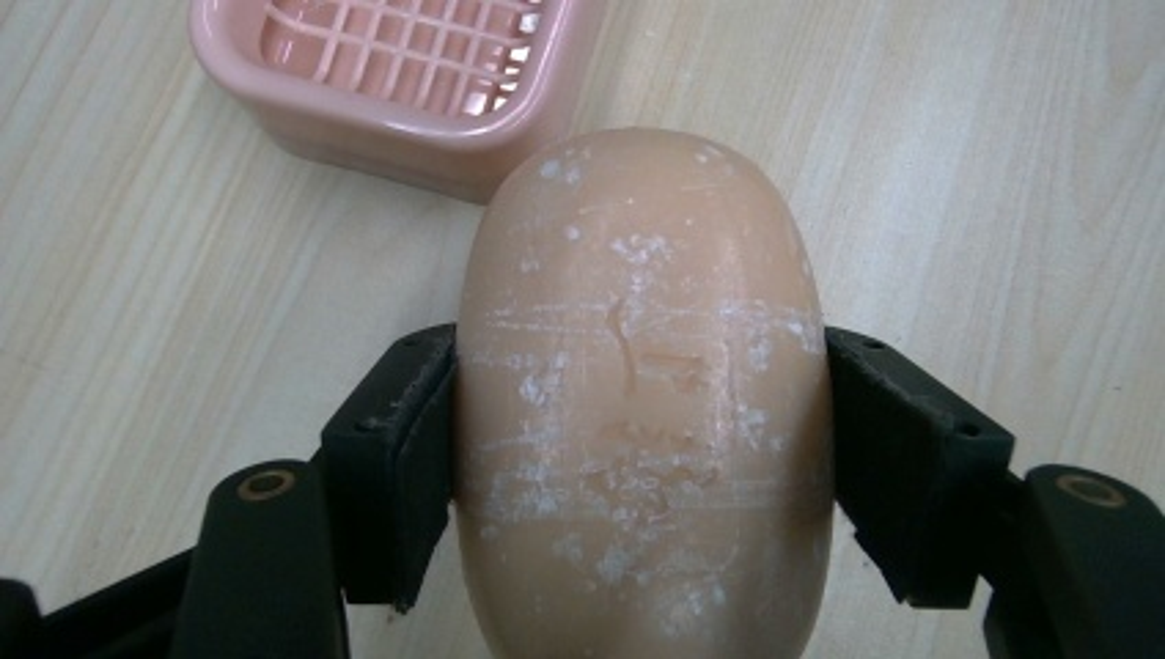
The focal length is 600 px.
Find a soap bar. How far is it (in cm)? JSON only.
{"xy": [644, 473], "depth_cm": 7.1}
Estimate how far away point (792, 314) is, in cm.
8.1
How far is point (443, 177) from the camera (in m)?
0.148
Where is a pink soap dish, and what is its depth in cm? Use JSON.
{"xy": [410, 89], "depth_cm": 14.6}
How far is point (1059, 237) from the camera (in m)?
0.162
